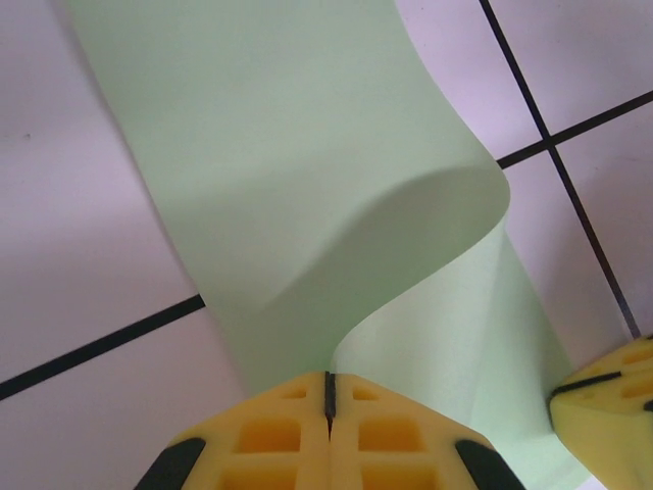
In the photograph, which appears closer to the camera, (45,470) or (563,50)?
(45,470)

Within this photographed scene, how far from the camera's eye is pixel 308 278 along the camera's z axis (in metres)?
0.12

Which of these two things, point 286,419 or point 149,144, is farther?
point 149,144

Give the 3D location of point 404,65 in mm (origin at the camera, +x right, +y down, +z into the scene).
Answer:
(27, -61, 135)

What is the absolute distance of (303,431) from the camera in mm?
67

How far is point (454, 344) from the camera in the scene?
10.5 cm

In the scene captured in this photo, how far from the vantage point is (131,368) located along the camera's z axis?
0.10 m

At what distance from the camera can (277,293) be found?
11.6 cm

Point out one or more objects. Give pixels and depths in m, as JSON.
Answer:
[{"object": "sheet", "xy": [306, 154], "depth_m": 0.123}]

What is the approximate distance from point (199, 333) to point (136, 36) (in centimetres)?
8.6

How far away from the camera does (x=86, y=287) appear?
104 millimetres

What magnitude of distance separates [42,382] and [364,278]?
0.291ft

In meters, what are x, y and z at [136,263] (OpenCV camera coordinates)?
(-0.050, 0.004, 0.107)

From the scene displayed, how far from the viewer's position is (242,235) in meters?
0.12

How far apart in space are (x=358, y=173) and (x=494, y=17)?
3.27 inches

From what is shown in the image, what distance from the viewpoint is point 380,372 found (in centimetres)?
9.7

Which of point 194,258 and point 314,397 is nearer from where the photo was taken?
point 314,397

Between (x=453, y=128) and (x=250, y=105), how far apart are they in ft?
0.22
